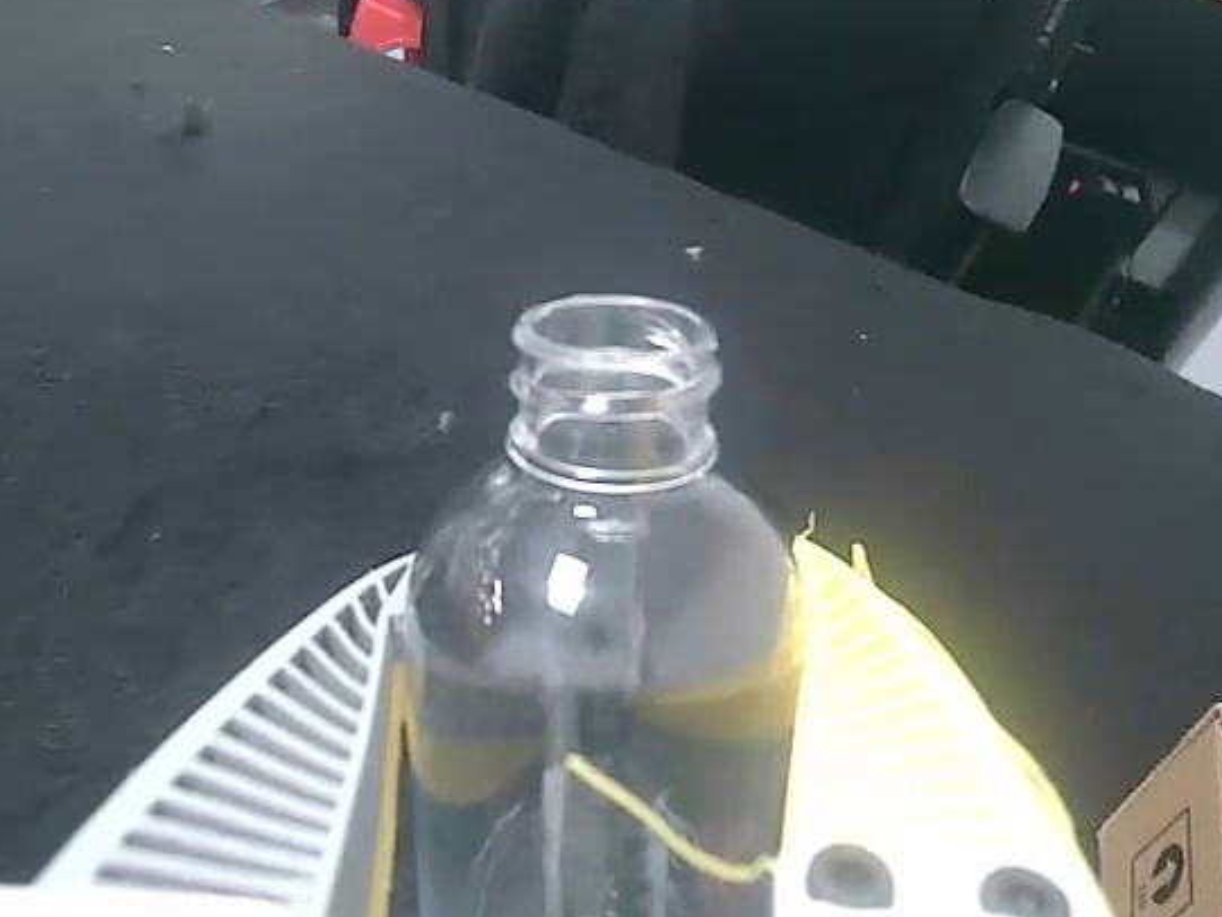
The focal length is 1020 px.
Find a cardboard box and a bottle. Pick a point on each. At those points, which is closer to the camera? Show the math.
Cardboard box: at (1218, 852), depth ~ 19.8 cm
Bottle: at (601, 615), depth ~ 9.8 cm
Compare the depths: 9.8 < 19.8
Answer: bottle
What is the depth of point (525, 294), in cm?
35.8
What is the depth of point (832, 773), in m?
0.088
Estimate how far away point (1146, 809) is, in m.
0.230
